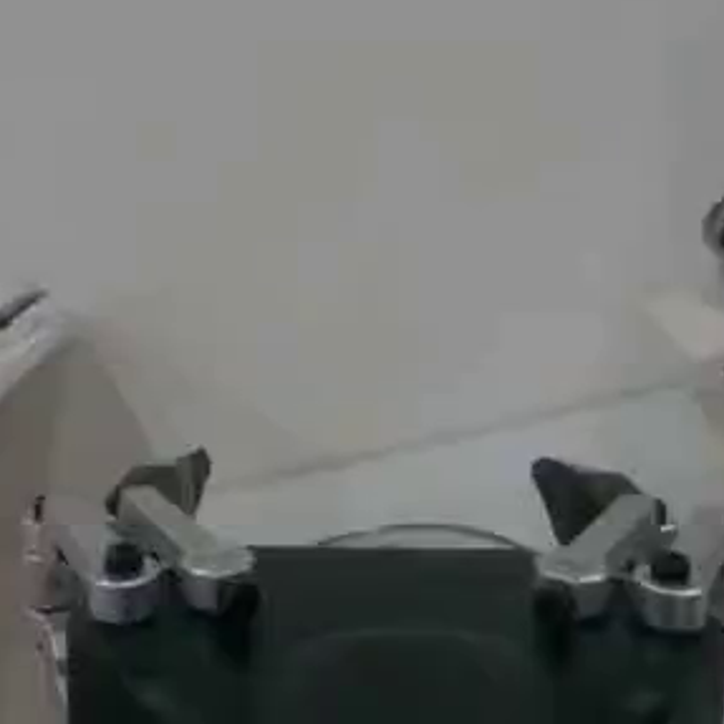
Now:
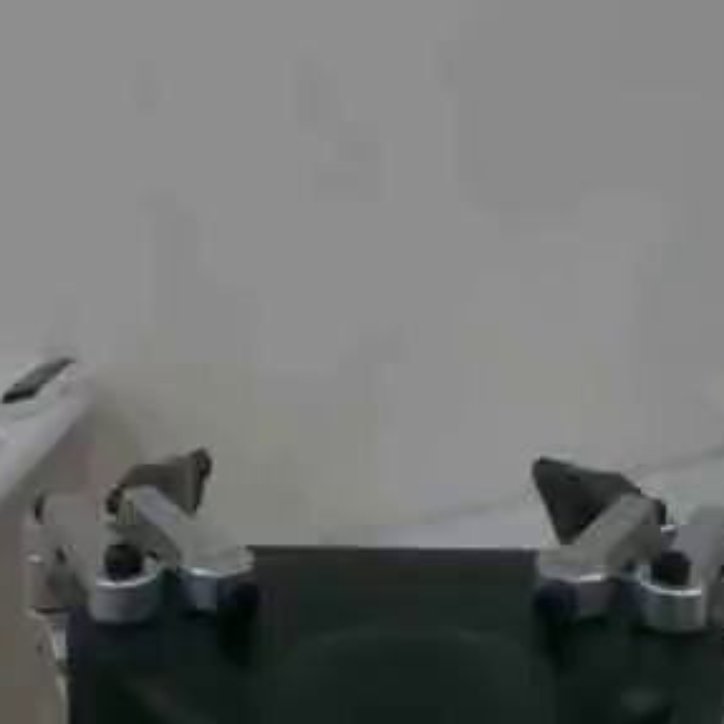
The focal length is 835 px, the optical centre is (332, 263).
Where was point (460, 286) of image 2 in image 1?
[425, 221]
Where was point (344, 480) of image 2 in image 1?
[312, 410]
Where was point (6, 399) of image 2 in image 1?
out of view
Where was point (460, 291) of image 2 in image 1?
[425, 226]
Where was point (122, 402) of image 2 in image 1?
[95, 335]
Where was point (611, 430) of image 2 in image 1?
[570, 361]
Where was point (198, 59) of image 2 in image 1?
out of view
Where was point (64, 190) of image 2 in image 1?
[34, 125]
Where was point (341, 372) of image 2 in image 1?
[309, 305]
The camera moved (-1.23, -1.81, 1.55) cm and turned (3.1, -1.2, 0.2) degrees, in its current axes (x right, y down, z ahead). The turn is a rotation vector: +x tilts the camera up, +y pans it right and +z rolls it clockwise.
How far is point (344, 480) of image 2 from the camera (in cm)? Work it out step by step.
Match in image 1: (312, 410)
Lens distortion: small
With the camera's turn undone = (312, 410) rotated by (-3.1, 1.2, -0.2) degrees = (330, 457)
Parallax in y = 457 - 480 = -23 px
Pixels from centre = 457 - 263 = 194 px
Depth = (focal length * move down - pixels from centre * move ahead) / parallax = (835 * (-1.81) - 194 * 1.55) / (-23) = (-1511.35 - 300.7) / (-23) = -1812.05 / (-23) = 78.8 cm
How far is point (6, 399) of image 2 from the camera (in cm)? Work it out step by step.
Match in image 1: out of view, so can't triangulate
Estimated depth ~ 70.6 cm
